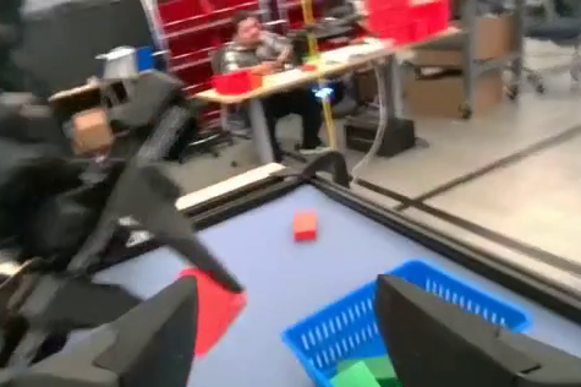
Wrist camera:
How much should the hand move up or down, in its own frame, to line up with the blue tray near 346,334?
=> Down: 15.8 cm.
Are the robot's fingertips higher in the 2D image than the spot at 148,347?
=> Yes.
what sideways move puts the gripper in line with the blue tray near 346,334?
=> Right: 7.5 cm.
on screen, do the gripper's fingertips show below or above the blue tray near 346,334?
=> Above.
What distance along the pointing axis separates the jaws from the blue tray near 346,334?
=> 19.4 cm.
